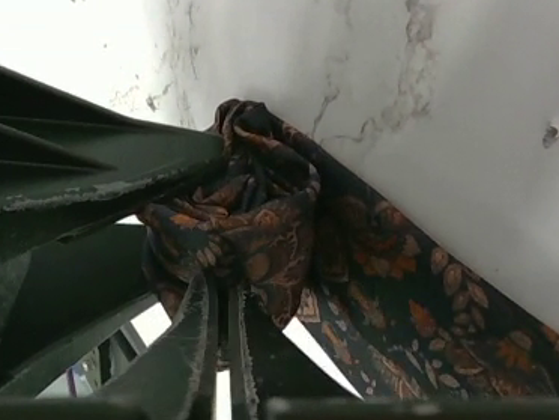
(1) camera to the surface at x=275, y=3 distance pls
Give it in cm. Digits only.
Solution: 15.1
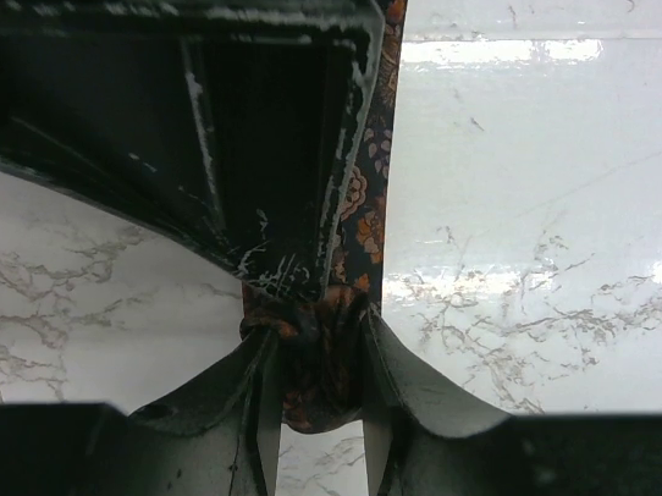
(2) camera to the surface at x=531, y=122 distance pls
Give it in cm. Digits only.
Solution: 16.2
